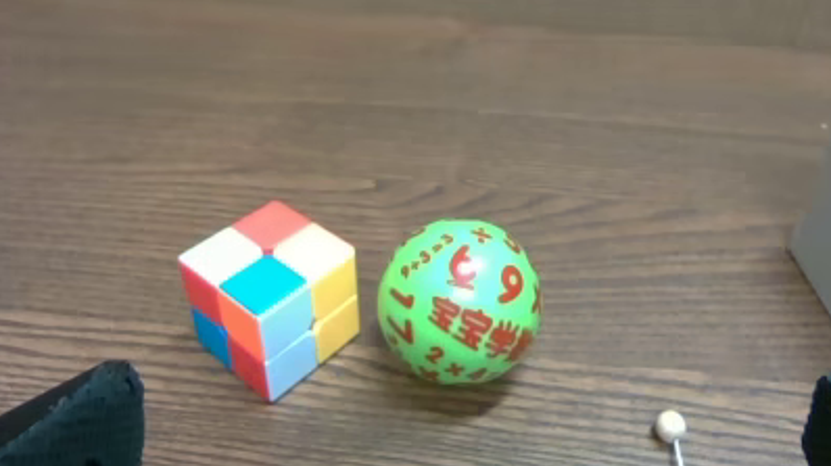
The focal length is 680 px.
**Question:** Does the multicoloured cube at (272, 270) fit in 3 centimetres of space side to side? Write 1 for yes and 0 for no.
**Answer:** 0

